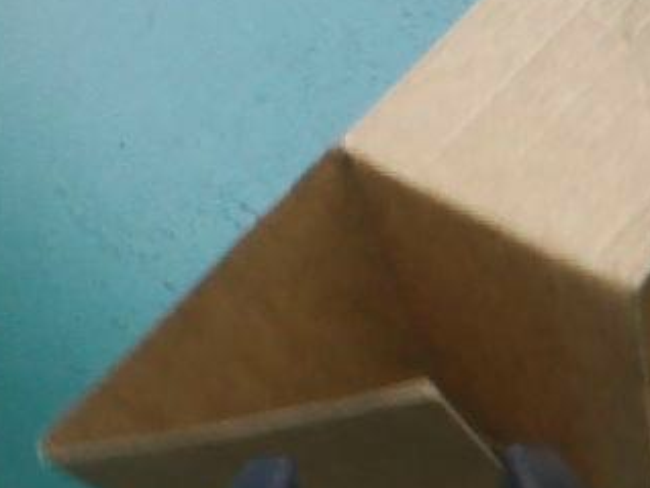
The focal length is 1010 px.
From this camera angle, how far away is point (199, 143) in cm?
46.8

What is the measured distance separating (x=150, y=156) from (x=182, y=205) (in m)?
0.03

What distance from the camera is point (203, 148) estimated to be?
46.7 cm

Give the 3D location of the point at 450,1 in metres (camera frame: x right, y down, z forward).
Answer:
(0.058, -0.112, 0.463)

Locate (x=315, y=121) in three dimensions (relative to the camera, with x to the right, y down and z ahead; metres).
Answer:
(-0.004, -0.055, 0.457)

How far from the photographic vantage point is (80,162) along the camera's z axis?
18.98 inches

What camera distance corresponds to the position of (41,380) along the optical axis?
441 mm

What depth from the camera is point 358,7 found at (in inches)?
18.69

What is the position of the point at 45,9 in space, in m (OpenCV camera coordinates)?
(-0.140, -0.119, 0.526)

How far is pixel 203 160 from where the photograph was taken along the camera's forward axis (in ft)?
1.52

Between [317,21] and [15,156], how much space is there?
0.16m

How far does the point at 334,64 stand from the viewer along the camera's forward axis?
0.47m

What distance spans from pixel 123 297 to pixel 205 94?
0.10 metres

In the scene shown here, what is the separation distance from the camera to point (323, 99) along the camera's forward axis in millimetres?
460

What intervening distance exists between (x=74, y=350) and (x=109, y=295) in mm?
28

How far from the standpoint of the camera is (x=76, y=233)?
46.7 centimetres
